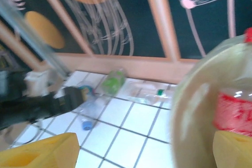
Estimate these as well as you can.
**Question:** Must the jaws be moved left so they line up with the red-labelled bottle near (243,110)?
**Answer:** no

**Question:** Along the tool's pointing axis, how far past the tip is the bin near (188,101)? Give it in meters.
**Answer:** 0.104

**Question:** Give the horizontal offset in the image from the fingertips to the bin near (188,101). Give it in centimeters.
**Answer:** 5.3 to the right

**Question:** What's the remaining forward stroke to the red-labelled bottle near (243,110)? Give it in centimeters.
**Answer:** 8.7

